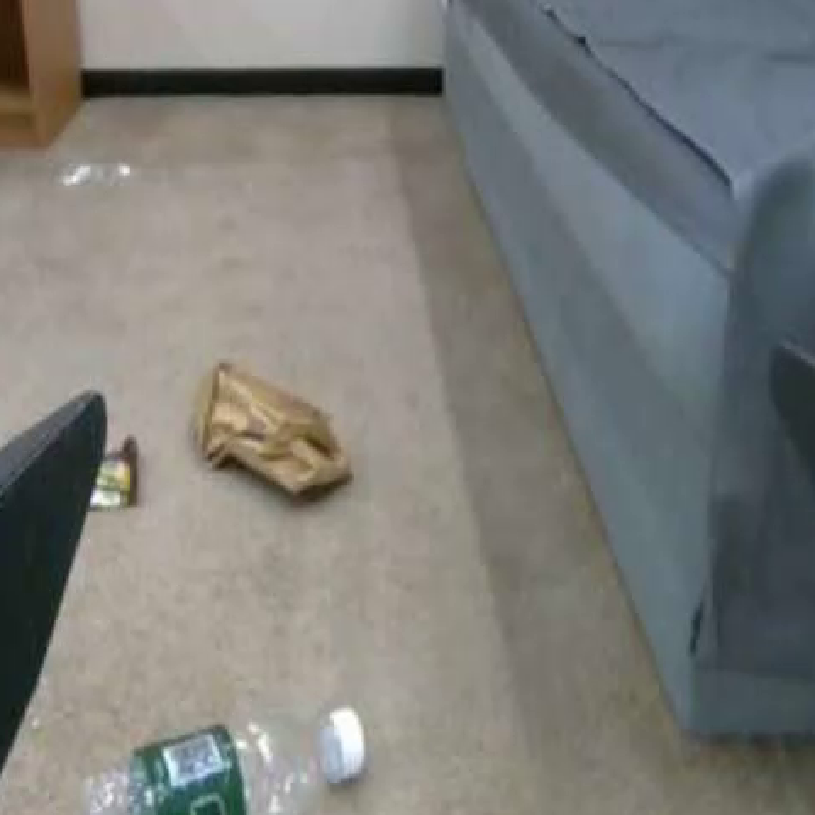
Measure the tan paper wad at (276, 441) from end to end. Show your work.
Physical size ≈ 16.1 cm
Edge pixels: (198, 402), (347, 478)
Apparent size = √((347 − 198)² + (478 − 402)²) = 167 px
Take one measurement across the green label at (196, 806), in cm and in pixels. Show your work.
Physical size ≈ 4.9 cm
Edge pixels: (156, 814), (243, 799)
Apparent size = √((243 − 156)² + (814 − 799)²) = 88 px
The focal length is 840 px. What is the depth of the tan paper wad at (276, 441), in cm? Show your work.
Depth = focal length × physical size ÷ apparent size = 840 × 16.1 ÷ 167 = 81.0 cm
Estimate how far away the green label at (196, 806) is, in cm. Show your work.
Depth = focal length × physical size ÷ apparent size = 840 × 4.9 ÷ 88 = 46.8 cm
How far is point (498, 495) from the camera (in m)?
0.793
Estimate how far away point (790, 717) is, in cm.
56.3
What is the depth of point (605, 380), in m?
0.659
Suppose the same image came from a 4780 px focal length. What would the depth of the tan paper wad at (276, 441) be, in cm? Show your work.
Depth = focal length × physical size ÷ apparent size = 4780 × 16.1 ÷ 167 = 460.8 cm
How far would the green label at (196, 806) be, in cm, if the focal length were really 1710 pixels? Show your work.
Depth = focal length × physical size ÷ apparent size = 1710 × 4.9 ÷ 88 = 95.2 cm
